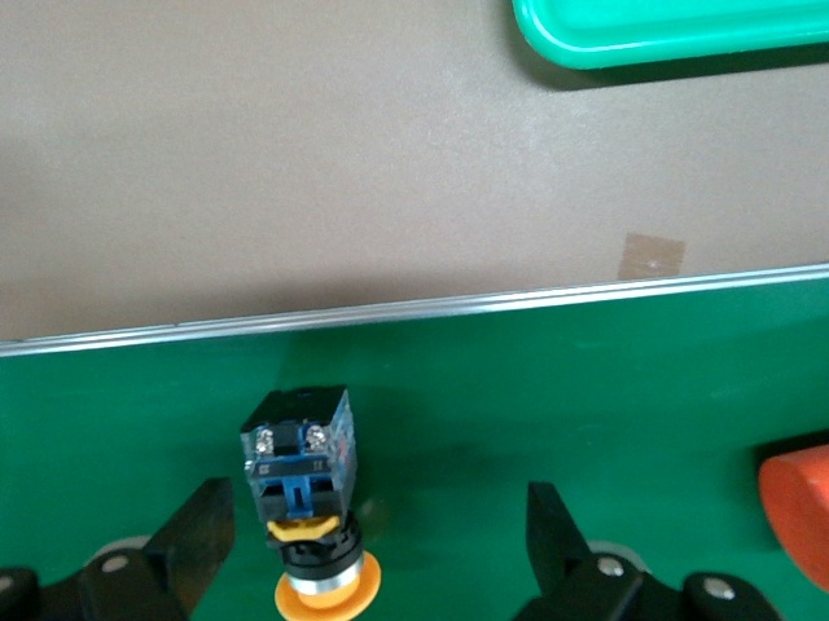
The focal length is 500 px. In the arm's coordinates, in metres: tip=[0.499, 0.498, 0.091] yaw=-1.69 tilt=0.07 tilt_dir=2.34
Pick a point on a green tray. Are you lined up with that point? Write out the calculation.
Green tray: pixel (577, 32)
Where the gripper would land: (391, 456)
Gap right in the image ~ 0.078 m
Gap up in the image ~ 0.168 m
Image right, in the arm's axes = (cos(yaw), sin(yaw)) = (cos(-1.69), sin(-1.69)) = (-0.119, -0.993)
Image up, in the arm's axes = (-sin(yaw), cos(yaw)) = (0.993, -0.119)
Move = gap right * image right + gap up * image up = 0.078 * (-0.119, -0.993) + 0.168 * (0.993, -0.119) = (0.158, -0.097) m
Goal = tip + move = (0.499, 0.498) + (0.158, -0.097) = (0.657, 0.401) m
Distance to move = sqrt(0.158**2 + (-0.097)**2) = 0.185 m
Lined up (within 0.02 m)? 0.185 >= 0.02, so no
